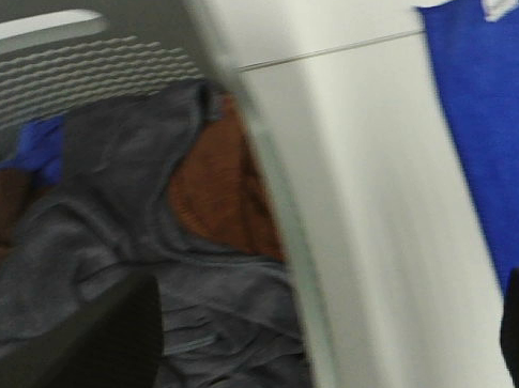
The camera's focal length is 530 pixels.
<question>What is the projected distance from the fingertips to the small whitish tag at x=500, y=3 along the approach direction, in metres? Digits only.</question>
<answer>0.360</answer>
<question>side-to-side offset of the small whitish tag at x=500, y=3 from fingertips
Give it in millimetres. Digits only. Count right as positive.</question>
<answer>146</answer>
